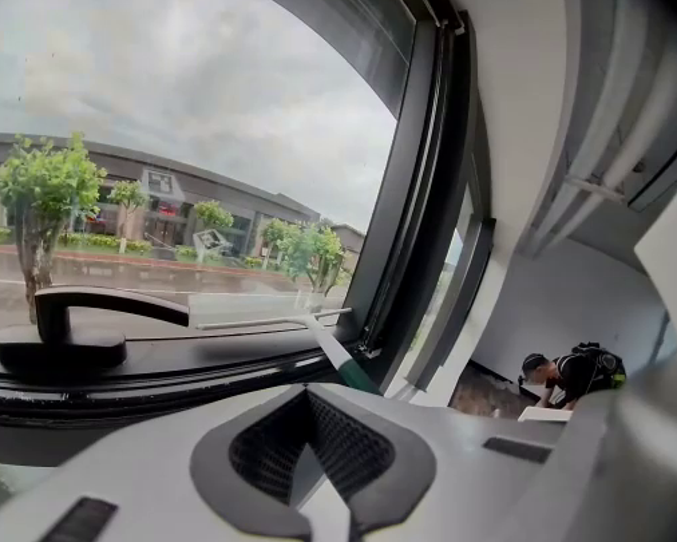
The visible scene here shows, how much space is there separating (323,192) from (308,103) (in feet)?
0.424

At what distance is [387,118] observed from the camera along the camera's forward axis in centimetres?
33.2

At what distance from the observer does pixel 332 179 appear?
1.004 ft

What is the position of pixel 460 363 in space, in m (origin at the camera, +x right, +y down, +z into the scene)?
(1.719, 1.223, 2.476)

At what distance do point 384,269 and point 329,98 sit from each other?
0.891 ft

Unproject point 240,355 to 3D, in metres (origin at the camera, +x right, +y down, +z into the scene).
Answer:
(-0.108, 0.094, 0.196)

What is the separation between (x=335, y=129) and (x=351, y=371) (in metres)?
0.332

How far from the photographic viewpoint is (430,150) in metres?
0.302

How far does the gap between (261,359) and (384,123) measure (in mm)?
429

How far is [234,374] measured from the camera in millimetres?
173

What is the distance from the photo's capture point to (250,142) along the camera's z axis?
207 millimetres

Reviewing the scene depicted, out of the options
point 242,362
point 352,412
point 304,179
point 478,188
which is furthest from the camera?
point 478,188

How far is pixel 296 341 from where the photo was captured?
0.863ft

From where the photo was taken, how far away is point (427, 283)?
1.075 feet

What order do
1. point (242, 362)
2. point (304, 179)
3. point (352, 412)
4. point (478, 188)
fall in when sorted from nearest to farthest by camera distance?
1. point (352, 412)
2. point (242, 362)
3. point (304, 179)
4. point (478, 188)

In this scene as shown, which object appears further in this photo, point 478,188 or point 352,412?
point 478,188

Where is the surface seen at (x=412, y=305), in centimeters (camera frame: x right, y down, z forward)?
(12.6, 5.7, 33.6)

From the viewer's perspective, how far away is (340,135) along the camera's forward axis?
0.289 metres

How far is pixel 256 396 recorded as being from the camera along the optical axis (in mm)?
78

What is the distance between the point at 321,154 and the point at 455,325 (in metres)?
2.148

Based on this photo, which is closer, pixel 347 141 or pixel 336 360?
pixel 336 360

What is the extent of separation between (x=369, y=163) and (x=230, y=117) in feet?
0.772

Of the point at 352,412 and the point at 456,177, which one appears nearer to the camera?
the point at 352,412
